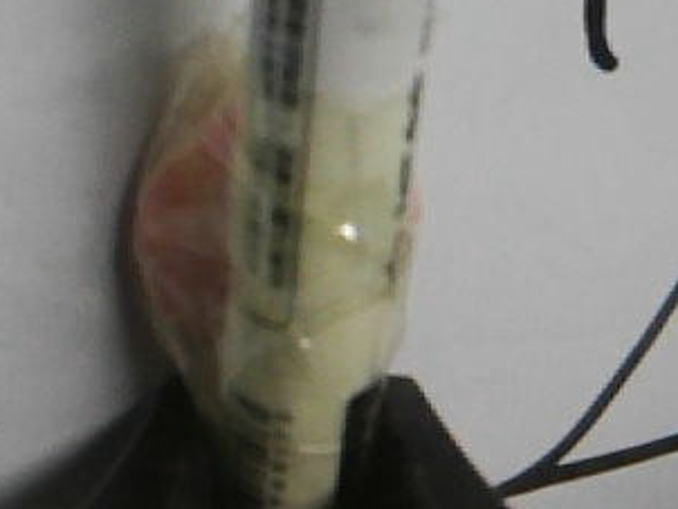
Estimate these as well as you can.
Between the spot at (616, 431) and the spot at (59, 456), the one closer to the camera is the spot at (59, 456).
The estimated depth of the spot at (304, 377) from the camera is 9 cm.
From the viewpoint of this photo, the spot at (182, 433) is 10 cm away.
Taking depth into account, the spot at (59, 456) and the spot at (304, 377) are 4 cm apart.
